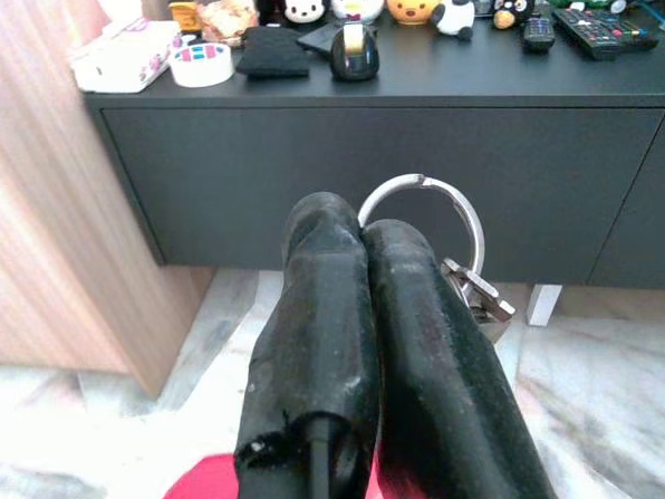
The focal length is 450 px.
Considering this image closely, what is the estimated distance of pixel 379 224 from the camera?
0.091 metres

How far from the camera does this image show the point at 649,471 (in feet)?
2.530

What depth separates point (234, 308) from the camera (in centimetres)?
109.8

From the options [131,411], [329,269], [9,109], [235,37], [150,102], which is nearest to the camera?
[329,269]

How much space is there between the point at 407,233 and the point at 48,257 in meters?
0.709

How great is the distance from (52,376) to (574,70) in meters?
1.152

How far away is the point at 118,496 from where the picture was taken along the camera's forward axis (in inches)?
31.24

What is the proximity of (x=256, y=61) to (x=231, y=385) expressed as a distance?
636 millimetres

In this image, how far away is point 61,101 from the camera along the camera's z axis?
0.622 m

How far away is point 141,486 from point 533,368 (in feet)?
2.565

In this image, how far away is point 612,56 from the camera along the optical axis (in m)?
0.643

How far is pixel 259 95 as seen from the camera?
626 mm

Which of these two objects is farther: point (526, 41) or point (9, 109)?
point (526, 41)

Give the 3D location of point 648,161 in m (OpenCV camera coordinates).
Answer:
(0.436, -0.122, 0.613)

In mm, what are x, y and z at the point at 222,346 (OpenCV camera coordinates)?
(-252, 218, 1013)

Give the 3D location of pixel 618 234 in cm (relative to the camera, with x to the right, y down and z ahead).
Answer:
(44.9, -2.3, 70.2)

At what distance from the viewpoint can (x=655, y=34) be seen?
696mm

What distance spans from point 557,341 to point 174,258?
817 mm

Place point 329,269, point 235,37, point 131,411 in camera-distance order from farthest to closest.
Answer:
point 131,411, point 235,37, point 329,269

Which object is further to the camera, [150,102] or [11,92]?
[150,102]

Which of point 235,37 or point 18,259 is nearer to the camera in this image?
point 18,259

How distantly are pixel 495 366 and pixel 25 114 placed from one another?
0.682 meters

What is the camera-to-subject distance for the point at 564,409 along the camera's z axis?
0.856 metres
